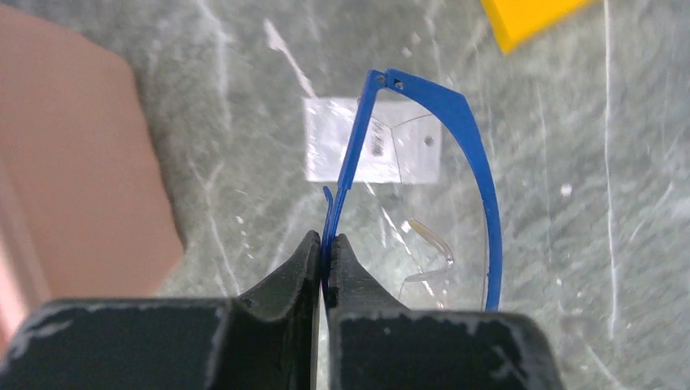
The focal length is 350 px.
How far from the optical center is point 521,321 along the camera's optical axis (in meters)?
0.033

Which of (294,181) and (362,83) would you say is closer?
(362,83)

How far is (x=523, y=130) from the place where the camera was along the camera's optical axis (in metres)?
0.237

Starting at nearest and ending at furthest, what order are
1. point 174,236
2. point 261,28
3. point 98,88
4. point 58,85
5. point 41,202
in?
point 41,202
point 58,85
point 98,88
point 261,28
point 174,236

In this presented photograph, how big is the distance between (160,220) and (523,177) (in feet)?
0.857

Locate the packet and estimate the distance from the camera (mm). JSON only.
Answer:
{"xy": [374, 150], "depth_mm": 249}

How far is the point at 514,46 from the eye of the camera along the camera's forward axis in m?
0.225

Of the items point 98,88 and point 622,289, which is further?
point 622,289

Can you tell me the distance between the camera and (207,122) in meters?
0.262

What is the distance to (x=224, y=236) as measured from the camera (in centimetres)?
28.0

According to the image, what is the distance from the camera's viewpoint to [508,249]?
0.255 meters

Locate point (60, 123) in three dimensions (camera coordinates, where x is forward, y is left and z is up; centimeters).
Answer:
(17.9, 14.6, 3.8)

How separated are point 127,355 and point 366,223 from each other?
0.774ft

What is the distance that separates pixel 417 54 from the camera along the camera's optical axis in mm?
235

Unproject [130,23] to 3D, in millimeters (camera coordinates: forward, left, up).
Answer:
(254, 156, 127)

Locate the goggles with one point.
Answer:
[480, 162]

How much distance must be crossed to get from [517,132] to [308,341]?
0.741 feet

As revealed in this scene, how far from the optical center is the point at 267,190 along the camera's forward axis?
268 millimetres

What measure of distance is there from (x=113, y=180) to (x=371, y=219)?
17.0 cm
